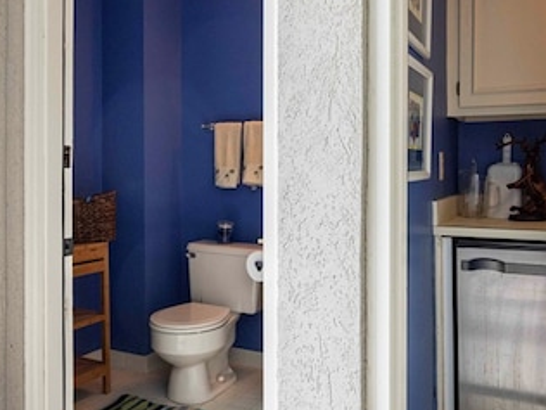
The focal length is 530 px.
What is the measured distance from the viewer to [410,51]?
160cm

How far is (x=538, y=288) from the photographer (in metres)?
1.93

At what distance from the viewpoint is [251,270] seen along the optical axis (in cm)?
254

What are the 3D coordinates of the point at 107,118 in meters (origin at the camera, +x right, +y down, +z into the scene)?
(-1.01, -0.53, 3.15)

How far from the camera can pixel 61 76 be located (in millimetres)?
1562

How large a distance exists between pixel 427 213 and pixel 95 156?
2062 mm

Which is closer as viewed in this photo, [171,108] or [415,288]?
[415,288]

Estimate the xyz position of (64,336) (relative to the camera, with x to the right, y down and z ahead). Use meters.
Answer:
(-0.65, 0.41, 1.63)

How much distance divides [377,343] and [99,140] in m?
2.51

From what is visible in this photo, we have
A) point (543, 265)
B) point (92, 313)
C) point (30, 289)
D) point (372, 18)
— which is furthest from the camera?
point (92, 313)

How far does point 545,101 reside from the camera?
2171 mm

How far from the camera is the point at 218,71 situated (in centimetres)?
322

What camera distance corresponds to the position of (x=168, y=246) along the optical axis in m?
3.26

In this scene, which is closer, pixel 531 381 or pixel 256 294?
pixel 531 381

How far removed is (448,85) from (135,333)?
85.6 inches

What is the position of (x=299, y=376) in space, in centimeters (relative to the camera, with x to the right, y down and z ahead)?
(6, 37, 115)

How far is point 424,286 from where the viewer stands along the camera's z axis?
73.2 inches

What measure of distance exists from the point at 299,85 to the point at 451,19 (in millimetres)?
1472

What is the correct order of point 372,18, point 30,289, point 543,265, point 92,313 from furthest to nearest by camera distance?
point 92,313 → point 543,265 → point 30,289 → point 372,18

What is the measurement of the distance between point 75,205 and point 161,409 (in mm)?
1120

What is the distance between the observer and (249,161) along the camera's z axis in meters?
3.08

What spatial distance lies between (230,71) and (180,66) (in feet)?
1.20

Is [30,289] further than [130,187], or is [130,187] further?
[130,187]
